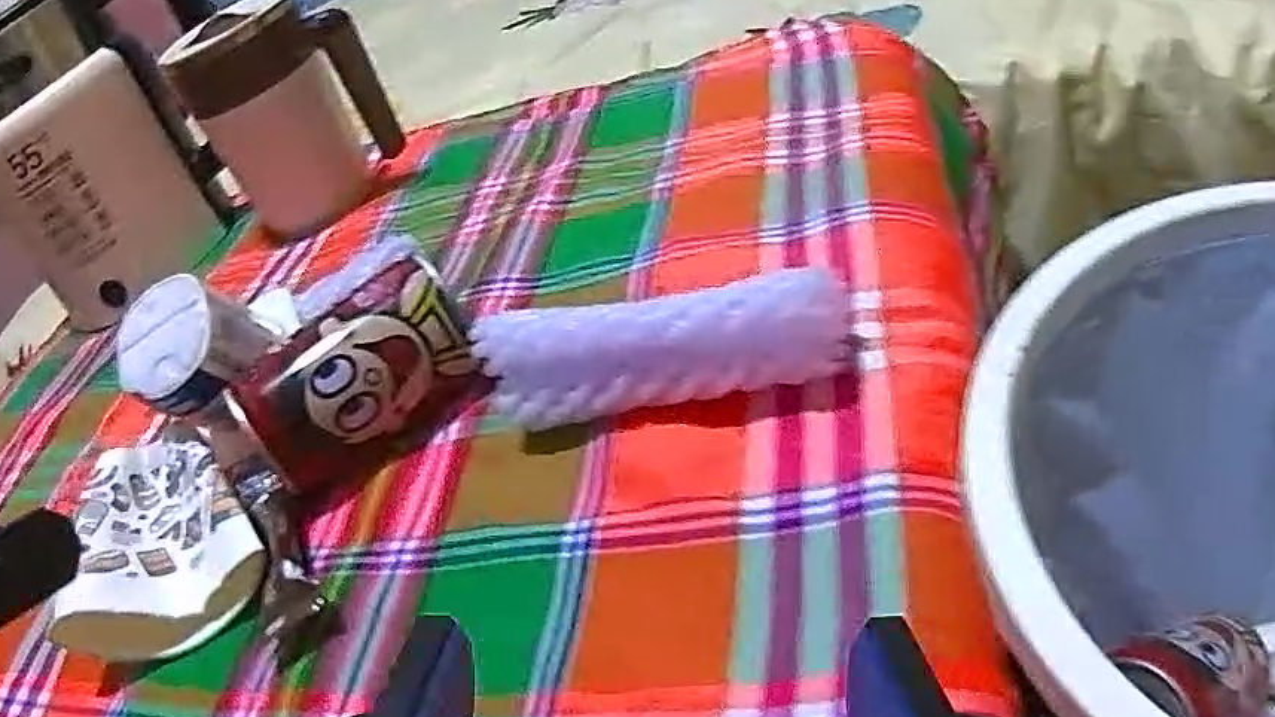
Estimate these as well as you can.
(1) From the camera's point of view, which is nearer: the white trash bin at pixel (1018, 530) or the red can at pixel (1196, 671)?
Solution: the white trash bin
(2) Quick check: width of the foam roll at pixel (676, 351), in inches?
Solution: 1.0 in
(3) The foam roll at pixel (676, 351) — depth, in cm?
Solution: 20.8 cm
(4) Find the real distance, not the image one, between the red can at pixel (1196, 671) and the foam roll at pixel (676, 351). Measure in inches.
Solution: 5.8 in
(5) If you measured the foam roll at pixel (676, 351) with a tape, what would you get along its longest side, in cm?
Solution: 8.9 cm
